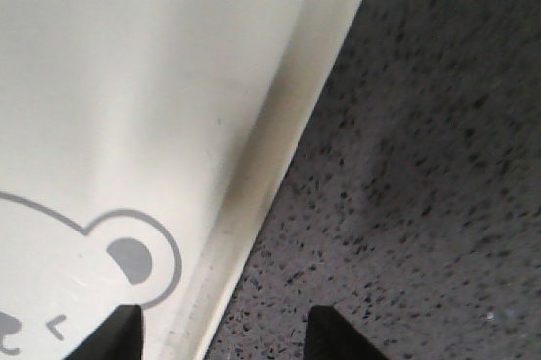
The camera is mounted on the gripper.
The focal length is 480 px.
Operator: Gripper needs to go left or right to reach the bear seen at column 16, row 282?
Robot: left
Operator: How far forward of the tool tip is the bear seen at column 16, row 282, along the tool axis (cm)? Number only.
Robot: 4.5
